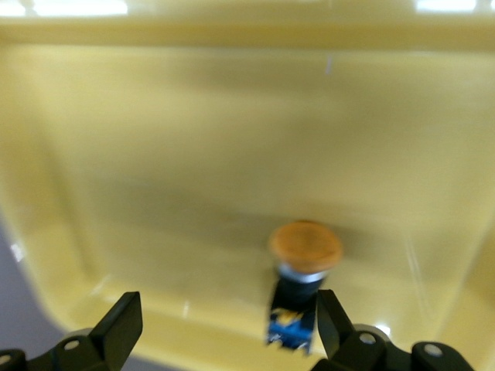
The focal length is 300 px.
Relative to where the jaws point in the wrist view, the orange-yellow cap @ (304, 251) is 23 mm up.
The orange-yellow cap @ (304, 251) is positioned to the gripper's right.
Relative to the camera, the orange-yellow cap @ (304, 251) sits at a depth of 166 mm.
